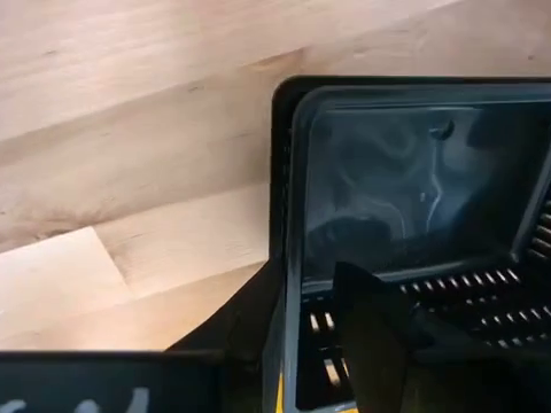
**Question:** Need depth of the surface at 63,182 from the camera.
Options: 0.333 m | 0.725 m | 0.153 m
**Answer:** 0.153 m

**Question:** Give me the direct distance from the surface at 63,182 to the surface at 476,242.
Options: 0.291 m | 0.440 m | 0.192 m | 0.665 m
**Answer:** 0.192 m

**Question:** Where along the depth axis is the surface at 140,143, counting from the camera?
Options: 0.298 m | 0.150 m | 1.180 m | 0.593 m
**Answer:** 0.150 m

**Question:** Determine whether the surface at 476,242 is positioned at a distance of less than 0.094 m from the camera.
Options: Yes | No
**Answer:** No

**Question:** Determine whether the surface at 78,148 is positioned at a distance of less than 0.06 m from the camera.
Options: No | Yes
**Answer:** No

